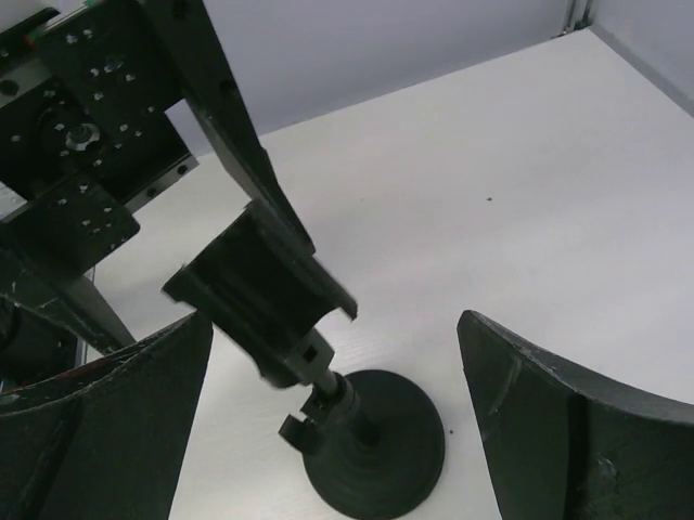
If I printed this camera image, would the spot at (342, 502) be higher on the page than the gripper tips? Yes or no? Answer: No
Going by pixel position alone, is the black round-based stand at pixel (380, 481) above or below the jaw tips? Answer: Below
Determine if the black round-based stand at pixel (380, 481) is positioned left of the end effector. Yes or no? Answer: No
